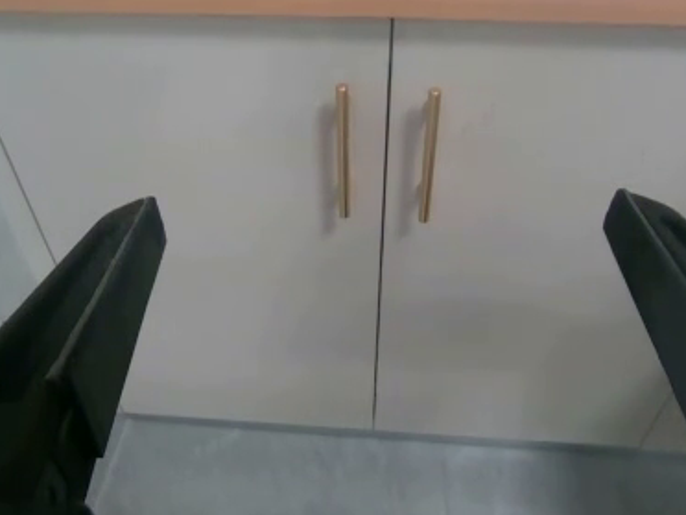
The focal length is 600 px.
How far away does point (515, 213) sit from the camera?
0.62 meters

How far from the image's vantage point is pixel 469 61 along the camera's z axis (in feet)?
1.67

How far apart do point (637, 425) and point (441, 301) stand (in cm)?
38.9

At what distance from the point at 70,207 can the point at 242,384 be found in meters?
0.36

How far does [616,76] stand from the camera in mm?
505

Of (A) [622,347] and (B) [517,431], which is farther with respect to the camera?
(B) [517,431]

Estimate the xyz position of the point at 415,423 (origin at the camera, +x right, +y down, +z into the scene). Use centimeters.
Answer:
(11.1, 25.7, 92.3)

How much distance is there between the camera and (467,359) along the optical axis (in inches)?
31.42

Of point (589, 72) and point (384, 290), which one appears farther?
point (384, 290)

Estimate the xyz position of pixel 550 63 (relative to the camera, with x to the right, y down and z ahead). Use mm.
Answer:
(177, -165, 502)

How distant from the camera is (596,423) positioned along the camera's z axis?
34.41 inches

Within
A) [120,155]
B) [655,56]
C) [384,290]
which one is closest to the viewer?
[655,56]

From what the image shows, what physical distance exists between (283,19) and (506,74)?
198mm

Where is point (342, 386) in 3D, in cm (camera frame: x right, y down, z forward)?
(-0.3, 18.8, 86.8)

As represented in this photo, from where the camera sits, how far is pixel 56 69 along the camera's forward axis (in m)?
0.55

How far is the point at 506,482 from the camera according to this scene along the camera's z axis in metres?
0.99

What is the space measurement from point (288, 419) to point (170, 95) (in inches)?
22.41

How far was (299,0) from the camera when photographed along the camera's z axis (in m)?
0.47

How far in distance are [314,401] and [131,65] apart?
555 millimetres

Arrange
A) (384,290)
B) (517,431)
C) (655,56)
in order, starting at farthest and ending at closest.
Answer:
(517,431) → (384,290) → (655,56)

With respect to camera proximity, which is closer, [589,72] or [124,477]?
[589,72]

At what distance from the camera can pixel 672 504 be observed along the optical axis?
0.96 meters

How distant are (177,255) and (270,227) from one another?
12.4 cm
